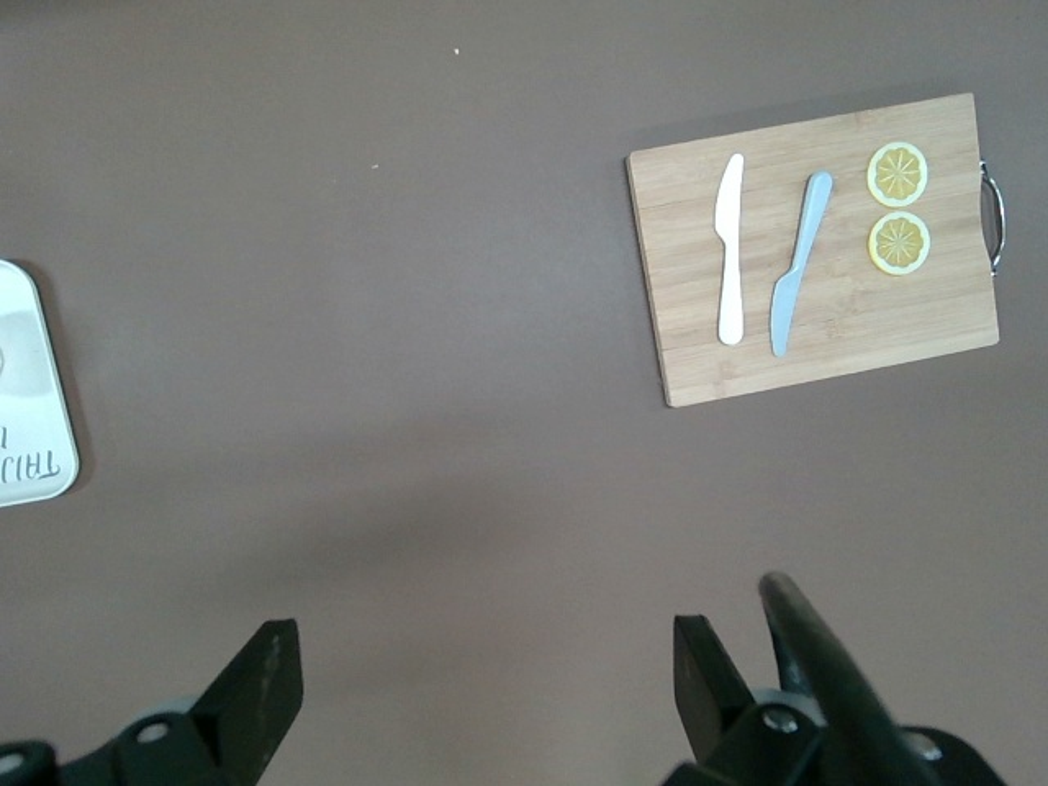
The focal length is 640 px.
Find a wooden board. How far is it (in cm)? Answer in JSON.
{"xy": [863, 318], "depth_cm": 60.0}
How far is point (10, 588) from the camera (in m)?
0.593
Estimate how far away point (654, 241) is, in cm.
58.2
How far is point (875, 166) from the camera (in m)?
0.586
